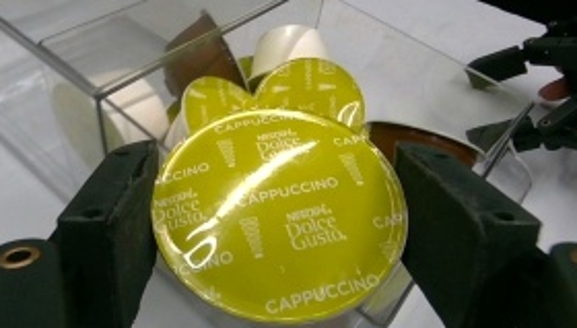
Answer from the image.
(1) how far away is the surface at (x=487, y=236) from the camera in this shot
[millimeters]
Solution: 75 mm
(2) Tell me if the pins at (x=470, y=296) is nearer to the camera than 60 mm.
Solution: This photo doesn't show any pins.
(3) I need the actual distance from the surface at (x=289, y=283) to the round capsule at (x=279, y=215), not the on-screen one. [millimeters]
Solution: 13 mm
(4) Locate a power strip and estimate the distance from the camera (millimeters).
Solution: I don't see any power strip in this image.
